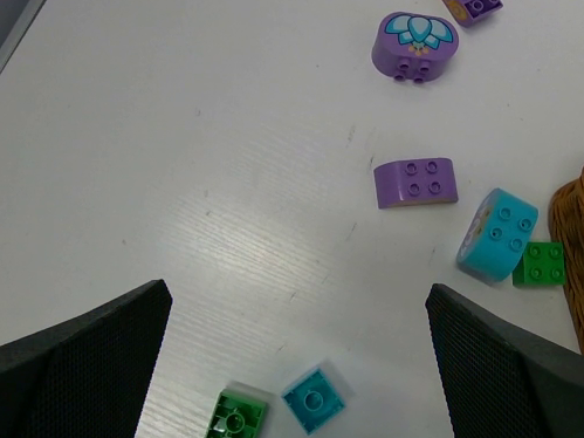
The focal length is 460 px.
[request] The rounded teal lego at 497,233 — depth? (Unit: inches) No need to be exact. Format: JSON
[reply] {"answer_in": 12}
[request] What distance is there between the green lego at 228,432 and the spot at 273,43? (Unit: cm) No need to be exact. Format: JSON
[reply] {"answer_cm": 30}
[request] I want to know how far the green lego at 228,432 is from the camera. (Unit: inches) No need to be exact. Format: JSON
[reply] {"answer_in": 12}
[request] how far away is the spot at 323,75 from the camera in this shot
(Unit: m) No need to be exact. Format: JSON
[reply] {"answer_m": 0.37}
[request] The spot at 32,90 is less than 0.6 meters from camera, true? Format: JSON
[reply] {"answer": true}
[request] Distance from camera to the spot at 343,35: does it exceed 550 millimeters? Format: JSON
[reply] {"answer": false}
